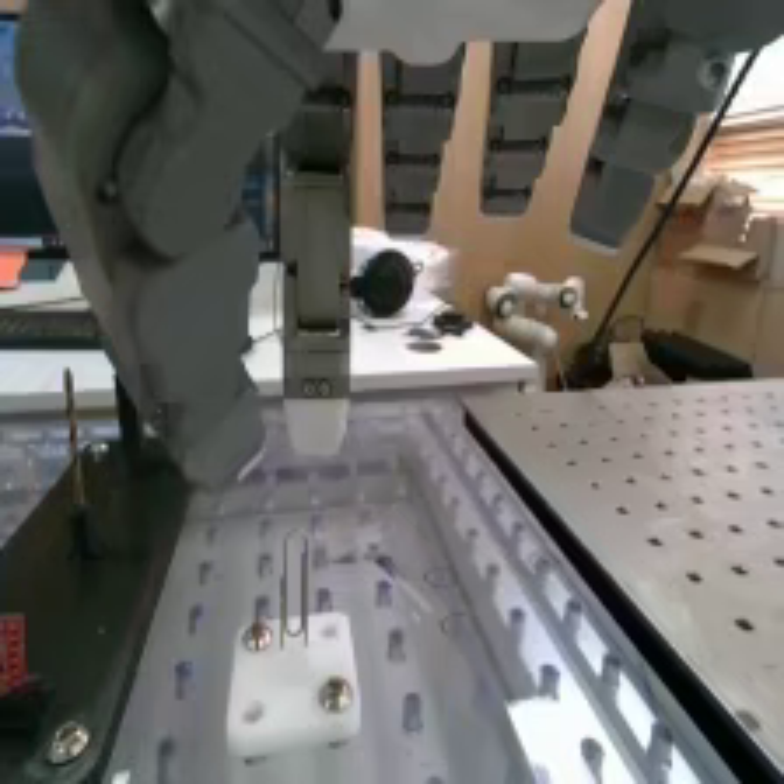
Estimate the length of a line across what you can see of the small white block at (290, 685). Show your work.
Real size ≈ 3.8 cm
Endpoints: (232, 693), (356, 676)
Size in the image = √((356 − 232)² + (693 − 676)²) = 125 px
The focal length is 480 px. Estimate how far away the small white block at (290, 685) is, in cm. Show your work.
Distance from the camera = focal length × real size / size in the image = 480 × 3.8 / 125 = 14.6 cm
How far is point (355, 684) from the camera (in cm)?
14.9
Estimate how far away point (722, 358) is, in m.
2.006
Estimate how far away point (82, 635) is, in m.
0.162
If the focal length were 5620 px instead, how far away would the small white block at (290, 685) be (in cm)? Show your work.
Distance from the camera = focal length × real size / size in the image = 5620 × 3.8 / 125 = 170.8 cm
